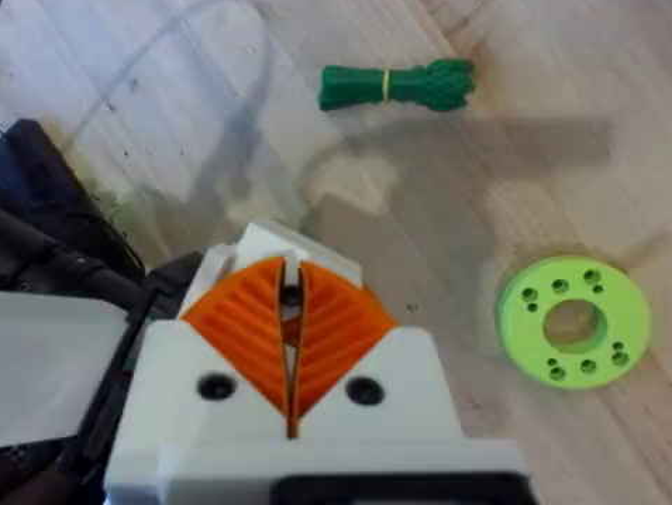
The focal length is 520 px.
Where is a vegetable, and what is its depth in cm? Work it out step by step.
Position in the image: (396, 85)
Endpoints: (319, 85), (474, 85)
Apparent size = 474 - 319 = 155 px
Real size: about 9.6 cm
Depth = focal length * real size / apparent size = 520 * 9.6 / 155 = 32.2 cm
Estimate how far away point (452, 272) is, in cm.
36.3
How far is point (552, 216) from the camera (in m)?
0.339
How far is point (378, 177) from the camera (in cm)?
36.3
